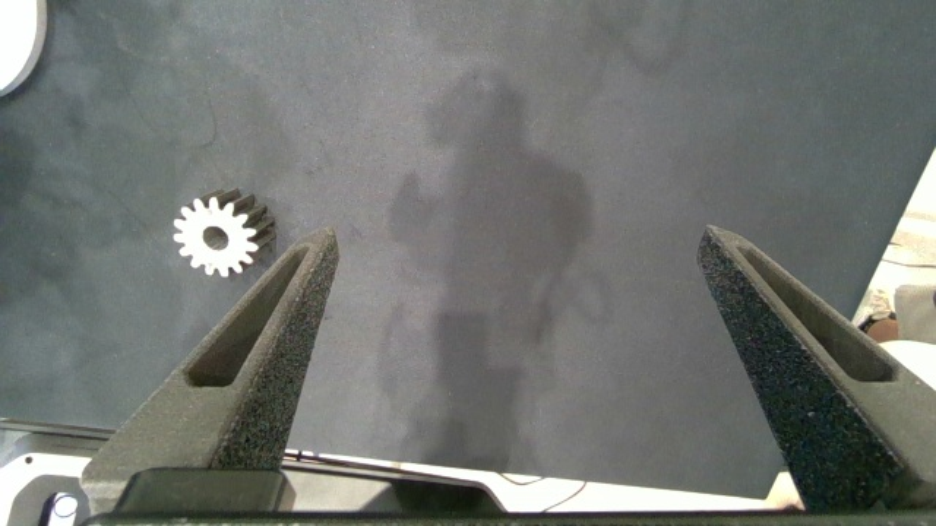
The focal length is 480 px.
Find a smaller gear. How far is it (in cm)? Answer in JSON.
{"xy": [225, 225], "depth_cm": 28.4}
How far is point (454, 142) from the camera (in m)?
0.297
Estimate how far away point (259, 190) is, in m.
0.306
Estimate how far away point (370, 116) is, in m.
0.291
